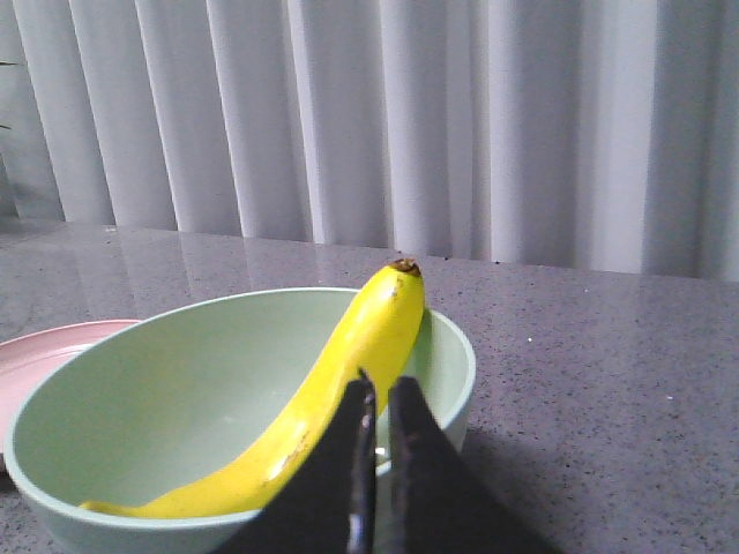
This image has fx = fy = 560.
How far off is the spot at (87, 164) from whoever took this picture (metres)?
1.036

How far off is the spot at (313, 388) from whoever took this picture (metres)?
0.271

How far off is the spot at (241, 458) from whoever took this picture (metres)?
0.252

